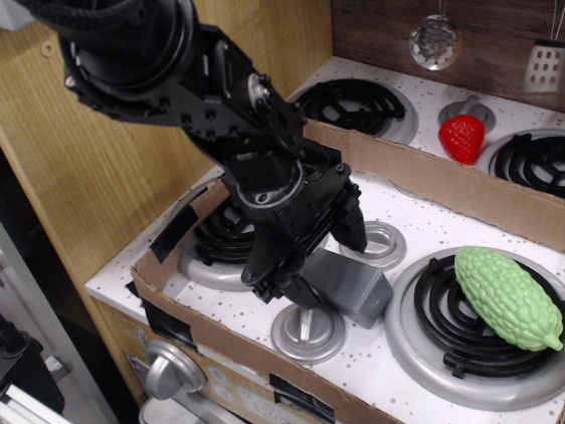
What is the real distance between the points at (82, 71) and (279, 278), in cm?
18.2
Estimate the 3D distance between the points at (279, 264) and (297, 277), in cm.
1.6
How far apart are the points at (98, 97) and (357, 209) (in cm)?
20.0
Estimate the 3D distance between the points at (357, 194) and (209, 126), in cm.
15.0
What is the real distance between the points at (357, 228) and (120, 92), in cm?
21.7
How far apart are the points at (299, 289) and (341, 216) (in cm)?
5.6
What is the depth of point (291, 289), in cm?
39.0
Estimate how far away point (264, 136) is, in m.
0.323
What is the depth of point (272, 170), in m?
0.331
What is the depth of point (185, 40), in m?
0.225
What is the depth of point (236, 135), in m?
0.331
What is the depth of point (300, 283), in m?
0.394
